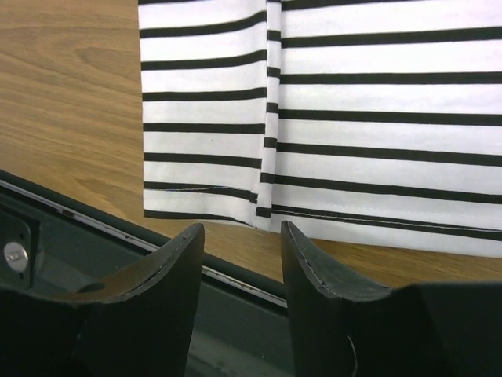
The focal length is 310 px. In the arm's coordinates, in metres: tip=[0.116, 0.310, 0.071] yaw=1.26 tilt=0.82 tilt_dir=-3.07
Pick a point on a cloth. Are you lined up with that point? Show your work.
Cloth: pixel (343, 119)
Where the gripper would land if it went straight down: (263, 217)
Gap right in the image: about 0.043 m
Gap up in the image: about 0.054 m
Image right, in the arm's axes = (cos(yaw), sin(yaw)) = (cos(1.26), sin(1.26)) = (0.306, 0.952)
Image up, in the arm's axes = (-sin(yaw), cos(yaw)) = (-0.952, 0.306)
Move = gap right * image right + gap up * image up = 0.043 * (0.306, 0.952) + 0.054 * (-0.952, 0.306) = (-0.038, 0.057) m
Goal = tip + move = (0.116, 0.310) + (-0.038, 0.057) = (0.078, 0.367) m
Distance to move = sqrt((-0.038)^2 + 0.057^2) = 0.069 m
Lined up (within 0.02 m)? 0.069 >= 0.02, so no
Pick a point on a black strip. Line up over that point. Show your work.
Black strip: pixel (471, 232)
Where the gripper would land if it went straight down: (263, 217)
Gap right in the image: about 0.106 m
Gap up in the image: about -0.004 m
Image right, in the arm's axes = (cos(yaw), sin(yaw)) = (cos(1.26), sin(1.26)) = (0.306, 0.952)
Image up, in the arm's axes = (-sin(yaw), cos(yaw)) = (-0.952, 0.306)
Move = gap right * image right + gap up * image up = 0.106 * (0.306, 0.952) + (-0.004) * (-0.952, 0.306) = (0.036, 0.100) m
Goal = tip + move = (0.116, 0.310) + (0.036, 0.100) = (0.152, 0.410) m
Distance to move = sqrt(0.036^2 + 0.100^2) = 0.106 m
Lined up to begin with (within 0.02 m)? 0.106 >= 0.02, so no
